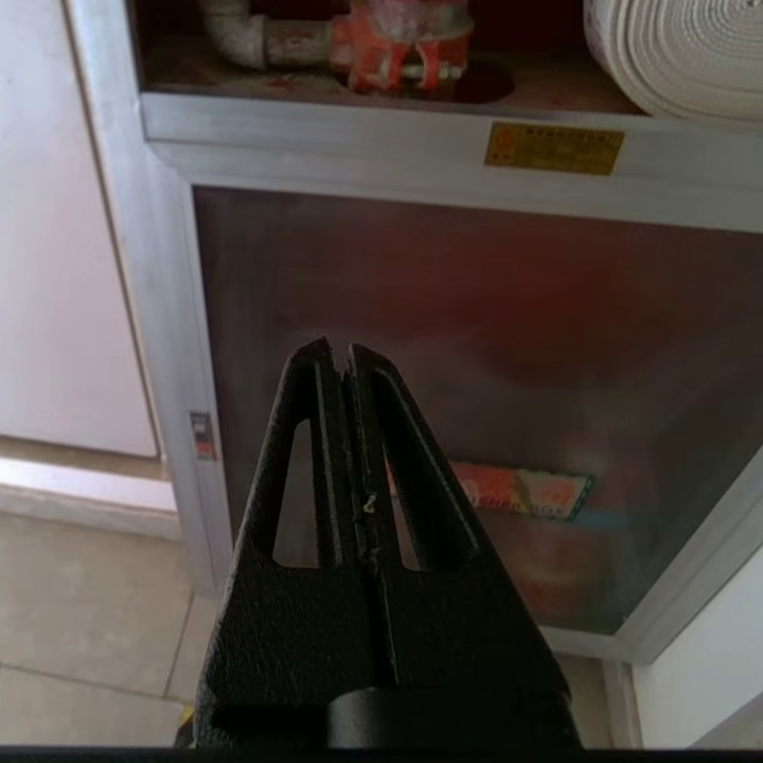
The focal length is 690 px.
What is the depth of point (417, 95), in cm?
51.1
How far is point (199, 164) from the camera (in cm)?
54.2
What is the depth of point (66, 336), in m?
1.026
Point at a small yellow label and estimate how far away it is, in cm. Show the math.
Pixel: (535, 146)
Edges: (489, 143), (618, 154)
Span in pixels = √((618 - 489)² + (154 - 143)²) = 129 px
Physical span ≈ 8.9 cm
Distance from the camera = focal length × physical span / span in pixels = 690 × 8.9 / 129 = 47.6 cm
